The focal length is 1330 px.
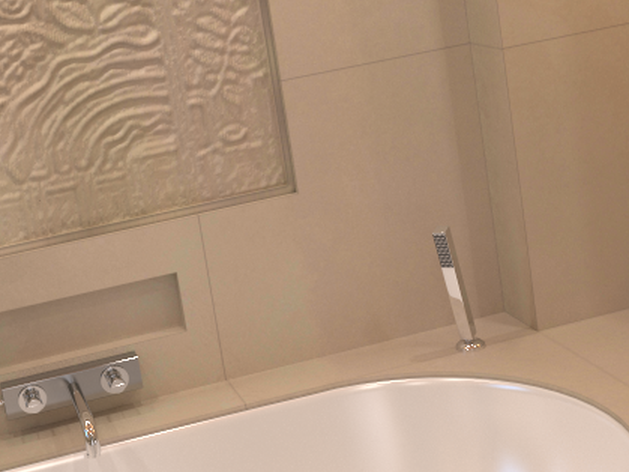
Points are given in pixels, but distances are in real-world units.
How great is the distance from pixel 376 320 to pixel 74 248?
68 centimetres

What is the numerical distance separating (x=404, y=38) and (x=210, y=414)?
866 millimetres

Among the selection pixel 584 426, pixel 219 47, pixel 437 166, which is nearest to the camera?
pixel 584 426

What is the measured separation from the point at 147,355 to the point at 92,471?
0.28 meters

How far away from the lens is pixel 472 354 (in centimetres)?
278

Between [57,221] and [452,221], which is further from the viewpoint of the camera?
[452,221]

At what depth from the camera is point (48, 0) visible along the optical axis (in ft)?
8.42

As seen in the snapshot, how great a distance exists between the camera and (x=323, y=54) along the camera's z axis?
273 cm

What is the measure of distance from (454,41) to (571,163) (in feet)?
1.14

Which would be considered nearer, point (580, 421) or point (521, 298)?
point (580, 421)

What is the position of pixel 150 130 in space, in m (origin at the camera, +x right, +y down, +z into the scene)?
(-0.33, -0.21, 2.69)

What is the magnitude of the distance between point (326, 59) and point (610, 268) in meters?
0.74

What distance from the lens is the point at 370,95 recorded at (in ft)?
9.14

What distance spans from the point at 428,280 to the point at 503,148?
1.10 ft

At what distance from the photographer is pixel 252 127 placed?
2.75 m

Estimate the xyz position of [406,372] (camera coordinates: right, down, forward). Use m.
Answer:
(0.18, 0.27, 2.73)

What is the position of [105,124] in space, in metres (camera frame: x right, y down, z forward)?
(-0.42, -0.22, 2.65)

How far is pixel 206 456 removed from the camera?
265 centimetres

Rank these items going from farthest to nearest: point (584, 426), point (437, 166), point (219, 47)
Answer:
1. point (437, 166)
2. point (219, 47)
3. point (584, 426)

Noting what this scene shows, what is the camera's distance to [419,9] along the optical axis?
109 inches

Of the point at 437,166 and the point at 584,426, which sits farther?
the point at 437,166

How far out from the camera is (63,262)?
8.72ft

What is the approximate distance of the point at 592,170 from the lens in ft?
9.23
